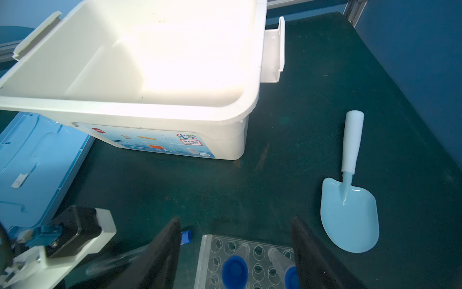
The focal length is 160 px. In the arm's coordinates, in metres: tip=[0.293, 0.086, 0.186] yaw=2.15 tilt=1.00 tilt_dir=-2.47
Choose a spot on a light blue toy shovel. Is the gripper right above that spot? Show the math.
Light blue toy shovel: at (349, 206)
Where the gripper would land: (246, 230)
Offset right in the image ~ 0.153 m
Offset up in the image ~ 0.027 m
Image right, in the arm's axes = (cos(yaw), sin(yaw)) = (cos(2.15), sin(2.15)) = (-0.547, 0.837)
Image up, in the arm's axes = (-sin(yaw), cos(yaw)) = (-0.837, -0.547)
Move = offset right * image right + offset up * image up = 0.153 * (-0.547, 0.837) + 0.027 * (-0.837, -0.547) = (-0.106, 0.113) m
Goal = tip + move = (0.293, 0.086) + (-0.106, 0.113) = (0.187, 0.199) m
Distance to move = sqrt((-0.106)**2 + 0.113**2) = 0.155 m
Lined up (within 0.02 m)? 0.155 >= 0.02, so no
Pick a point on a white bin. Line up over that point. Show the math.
White bin: at (145, 72)
Where the gripper would land: (246, 230)
Offset right in the image ~ -0.230 m
Offset up in the image ~ 0.314 m
Image right, in the arm's axes = (cos(yaw), sin(yaw)) = (cos(2.15), sin(2.15)) = (-0.547, 0.837)
Image up, in the arm's axes = (-sin(yaw), cos(yaw)) = (-0.837, -0.547)
Move = offset right * image right + offset up * image up = -0.230 * (-0.547, 0.837) + 0.314 * (-0.837, -0.547) = (-0.137, -0.364) m
Goal = tip + move = (0.293, 0.086) + (-0.137, -0.364) = (0.156, -0.278) m
Distance to move = sqrt((-0.137)**2 + (-0.364)**2) = 0.389 m
Lined up already (within 0.02 m)? 0.389 >= 0.02, so no
